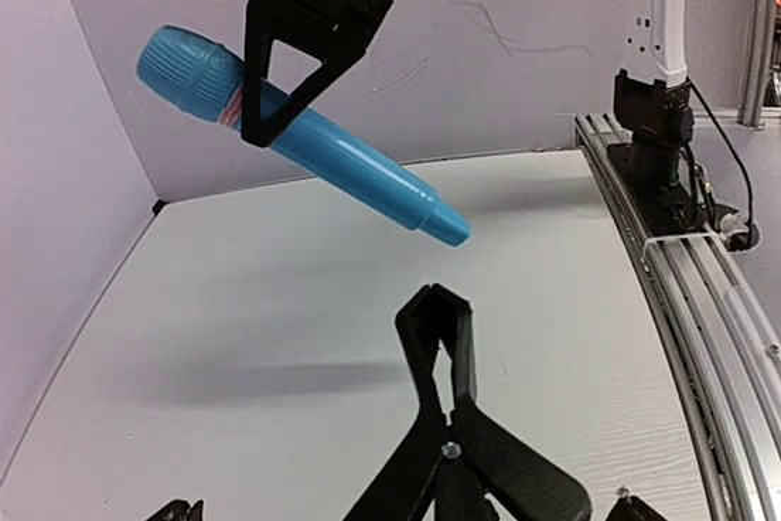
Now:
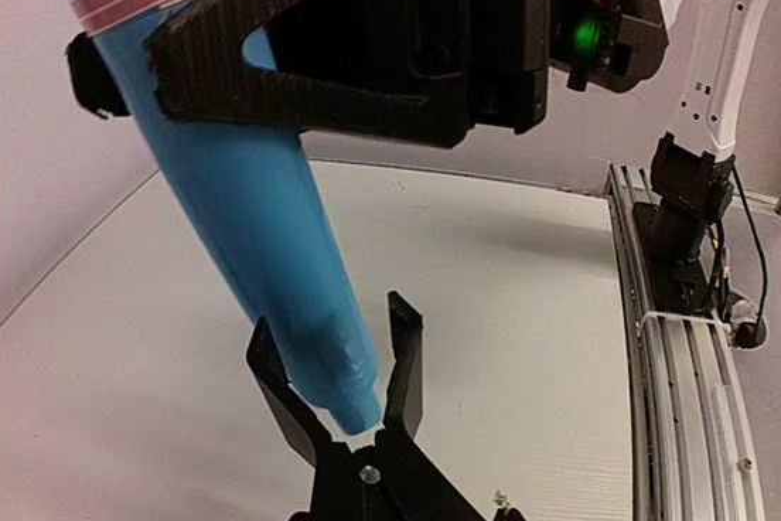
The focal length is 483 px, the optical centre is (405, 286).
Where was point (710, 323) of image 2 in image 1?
[706, 236]
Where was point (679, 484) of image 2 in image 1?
[719, 382]
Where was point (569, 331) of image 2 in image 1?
[581, 274]
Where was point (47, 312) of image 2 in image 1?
[80, 384]
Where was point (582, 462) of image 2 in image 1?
[627, 385]
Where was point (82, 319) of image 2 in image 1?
[118, 381]
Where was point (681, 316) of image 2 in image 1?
[677, 236]
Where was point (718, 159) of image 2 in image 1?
[669, 84]
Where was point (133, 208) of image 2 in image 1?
[136, 266]
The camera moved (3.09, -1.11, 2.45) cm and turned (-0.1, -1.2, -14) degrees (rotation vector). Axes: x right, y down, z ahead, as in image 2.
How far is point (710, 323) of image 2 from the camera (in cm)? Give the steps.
In image 1: (706, 236)
Lens distortion: too large to triangulate
Depth by eye ≈ 43.2 cm
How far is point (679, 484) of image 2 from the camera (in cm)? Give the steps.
In image 1: (719, 382)
Lens distortion: too large to triangulate
Depth by eye ≈ 31.1 cm
